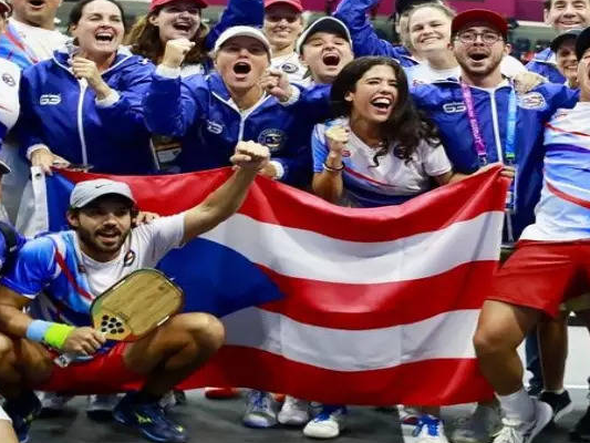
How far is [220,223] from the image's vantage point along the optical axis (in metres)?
4.82

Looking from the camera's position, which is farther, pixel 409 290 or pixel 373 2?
pixel 373 2

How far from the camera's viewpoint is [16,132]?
5097 millimetres

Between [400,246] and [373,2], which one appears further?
[373,2]

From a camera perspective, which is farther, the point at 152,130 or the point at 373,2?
the point at 373,2

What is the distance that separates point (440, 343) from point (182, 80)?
1595 mm

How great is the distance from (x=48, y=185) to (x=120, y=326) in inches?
38.3

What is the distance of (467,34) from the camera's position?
182 inches

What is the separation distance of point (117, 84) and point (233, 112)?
534mm

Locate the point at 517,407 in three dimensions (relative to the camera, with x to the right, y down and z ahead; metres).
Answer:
(0.91, 0.77, 4.46)

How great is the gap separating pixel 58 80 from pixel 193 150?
0.66 m

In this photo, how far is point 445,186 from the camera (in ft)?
15.7

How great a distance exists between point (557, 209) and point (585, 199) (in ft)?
0.40

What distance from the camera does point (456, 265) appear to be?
187 inches

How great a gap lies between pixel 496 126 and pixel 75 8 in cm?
218

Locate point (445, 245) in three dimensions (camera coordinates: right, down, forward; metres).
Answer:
(0.65, 0.10, 4.75)

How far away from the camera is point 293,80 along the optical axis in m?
5.24

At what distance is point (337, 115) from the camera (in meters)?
4.93

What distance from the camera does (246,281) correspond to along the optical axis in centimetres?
488

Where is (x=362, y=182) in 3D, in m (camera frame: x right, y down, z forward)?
(0.30, -0.18, 4.91)

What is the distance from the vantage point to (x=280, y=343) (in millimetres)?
4913
